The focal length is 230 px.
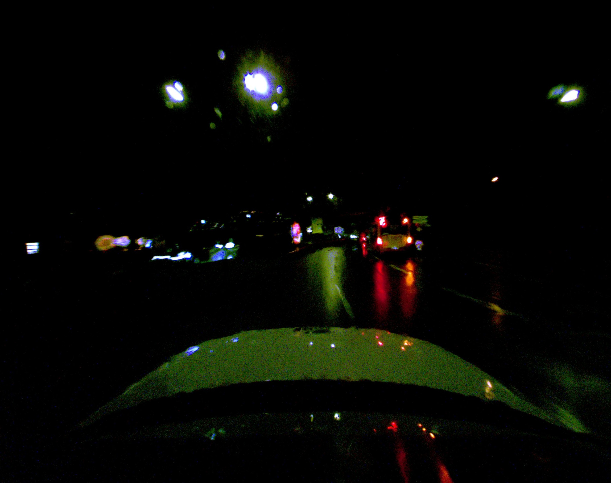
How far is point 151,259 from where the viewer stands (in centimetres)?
1946

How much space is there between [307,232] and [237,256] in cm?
2734

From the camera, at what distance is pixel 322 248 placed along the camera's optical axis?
4607 cm

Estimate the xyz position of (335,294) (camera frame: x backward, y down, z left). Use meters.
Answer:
(-6.21, 1.46, -0.69)

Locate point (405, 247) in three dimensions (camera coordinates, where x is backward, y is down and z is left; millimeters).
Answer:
(-17869, 602, -7447)

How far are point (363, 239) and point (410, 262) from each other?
38.6 metres

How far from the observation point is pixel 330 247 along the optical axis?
4599cm

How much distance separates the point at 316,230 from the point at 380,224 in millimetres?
28437

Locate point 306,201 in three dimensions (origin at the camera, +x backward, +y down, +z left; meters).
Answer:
(-45.81, -7.52, 0.60)

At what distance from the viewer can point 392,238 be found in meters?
18.0

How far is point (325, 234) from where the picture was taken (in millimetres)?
46099

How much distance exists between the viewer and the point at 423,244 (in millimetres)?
21436

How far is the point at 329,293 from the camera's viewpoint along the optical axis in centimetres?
635

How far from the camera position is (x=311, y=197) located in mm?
45732

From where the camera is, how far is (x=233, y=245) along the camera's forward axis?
2867 centimetres
